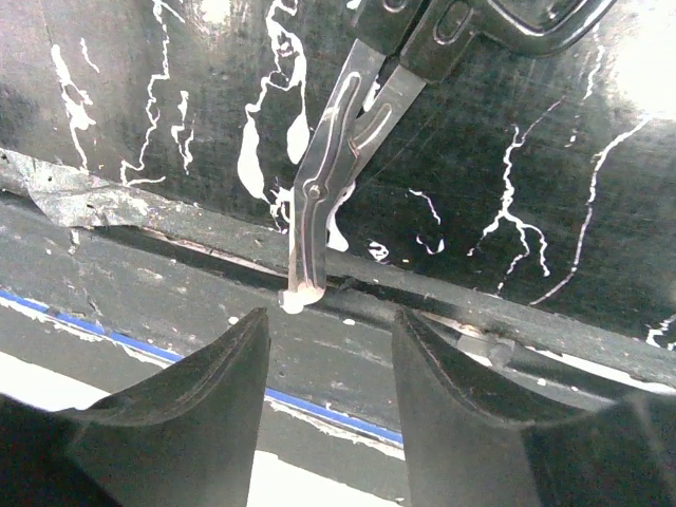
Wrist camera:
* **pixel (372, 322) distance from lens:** 6.7 inches
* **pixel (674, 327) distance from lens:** 5.1 inches
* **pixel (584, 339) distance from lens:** 5.7 inches
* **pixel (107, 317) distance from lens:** 8.8 inches
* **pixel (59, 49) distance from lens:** 5.5 inches
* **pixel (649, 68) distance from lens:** 3.8 inches
